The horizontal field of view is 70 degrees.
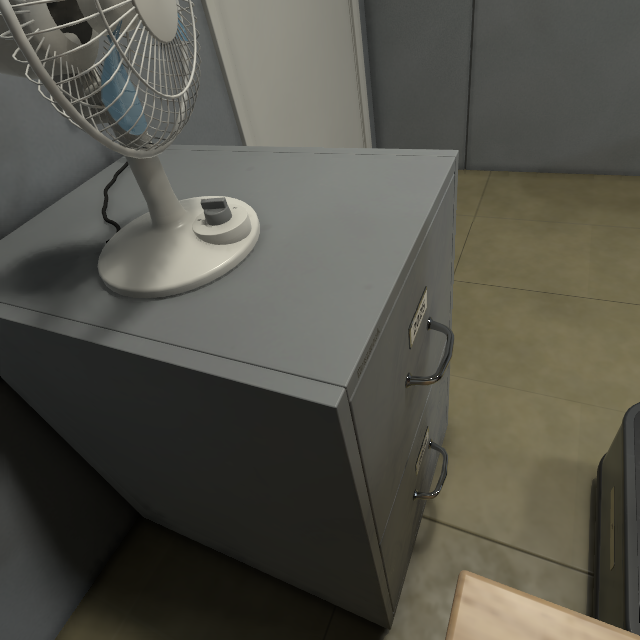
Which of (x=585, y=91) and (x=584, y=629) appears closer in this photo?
(x=584, y=629)

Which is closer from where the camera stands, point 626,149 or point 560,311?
point 560,311

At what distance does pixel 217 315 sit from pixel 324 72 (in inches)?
54.58

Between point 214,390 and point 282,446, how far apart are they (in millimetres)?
92

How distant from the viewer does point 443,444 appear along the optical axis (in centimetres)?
110.4

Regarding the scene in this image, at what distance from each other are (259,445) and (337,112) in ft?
5.030

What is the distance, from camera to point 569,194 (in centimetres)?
177.2

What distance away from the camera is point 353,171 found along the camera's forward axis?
0.666 metres

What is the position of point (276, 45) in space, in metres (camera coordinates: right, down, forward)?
(-0.123, -0.777, 1.290)

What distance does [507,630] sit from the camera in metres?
0.173

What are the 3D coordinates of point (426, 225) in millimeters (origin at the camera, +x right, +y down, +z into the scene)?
(129, -115, 553)

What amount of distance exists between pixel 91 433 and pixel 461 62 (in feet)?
5.936

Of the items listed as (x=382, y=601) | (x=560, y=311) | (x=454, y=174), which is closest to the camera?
(x=454, y=174)

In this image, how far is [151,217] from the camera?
551 millimetres

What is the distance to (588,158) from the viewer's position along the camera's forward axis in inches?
71.33

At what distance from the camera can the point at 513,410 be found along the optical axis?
1138mm

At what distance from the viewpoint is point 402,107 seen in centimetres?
197.0

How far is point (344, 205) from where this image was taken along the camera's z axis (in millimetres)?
600

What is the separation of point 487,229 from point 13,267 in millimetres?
1520

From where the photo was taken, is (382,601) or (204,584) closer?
(382,601)

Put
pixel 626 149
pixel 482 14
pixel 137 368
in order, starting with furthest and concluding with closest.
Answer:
pixel 626 149
pixel 482 14
pixel 137 368

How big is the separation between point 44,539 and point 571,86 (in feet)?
6.859

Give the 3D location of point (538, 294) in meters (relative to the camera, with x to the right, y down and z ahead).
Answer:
(0.677, -0.079, 1.413)
